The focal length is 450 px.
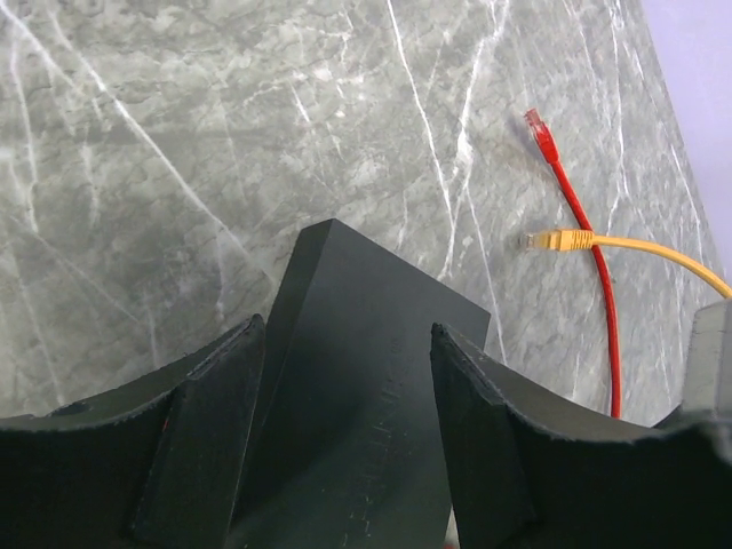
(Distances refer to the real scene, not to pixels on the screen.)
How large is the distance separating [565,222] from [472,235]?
106mm

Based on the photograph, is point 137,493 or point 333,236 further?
point 333,236

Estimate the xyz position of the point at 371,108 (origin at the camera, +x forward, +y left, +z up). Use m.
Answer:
(0.219, -0.003, 0.083)

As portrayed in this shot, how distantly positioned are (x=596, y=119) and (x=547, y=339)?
0.659 feet

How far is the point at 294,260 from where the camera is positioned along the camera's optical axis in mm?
180

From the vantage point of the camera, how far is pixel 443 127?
0.818ft

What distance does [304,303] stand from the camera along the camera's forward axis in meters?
0.16

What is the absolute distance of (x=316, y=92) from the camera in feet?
0.66

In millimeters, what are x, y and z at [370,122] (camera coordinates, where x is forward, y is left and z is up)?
(217, -3, 75)

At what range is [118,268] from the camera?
0.15 m

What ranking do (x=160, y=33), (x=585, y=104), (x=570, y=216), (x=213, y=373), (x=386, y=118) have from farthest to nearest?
(x=585, y=104), (x=570, y=216), (x=386, y=118), (x=160, y=33), (x=213, y=373)

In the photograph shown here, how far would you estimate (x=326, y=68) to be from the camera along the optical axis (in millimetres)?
205

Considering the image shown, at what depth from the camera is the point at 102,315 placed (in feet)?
0.46

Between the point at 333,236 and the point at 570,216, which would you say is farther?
the point at 570,216

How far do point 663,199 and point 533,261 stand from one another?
0.25 m

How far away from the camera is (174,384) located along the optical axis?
0.294 ft

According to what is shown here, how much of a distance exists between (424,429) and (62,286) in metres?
0.14
